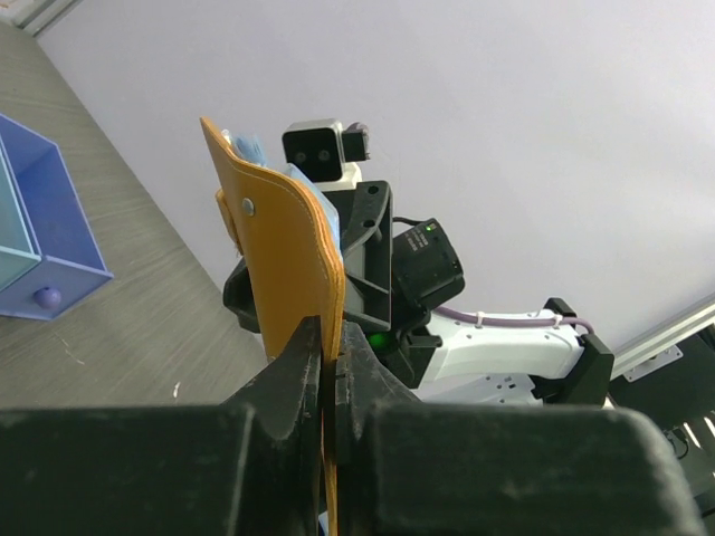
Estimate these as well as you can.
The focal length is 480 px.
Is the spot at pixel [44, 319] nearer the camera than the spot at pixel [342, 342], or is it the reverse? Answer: The spot at pixel [342, 342].
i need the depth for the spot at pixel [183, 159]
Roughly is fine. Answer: Approx. 31 inches.
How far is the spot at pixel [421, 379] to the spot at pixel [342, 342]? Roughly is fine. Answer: Approx. 14 inches.
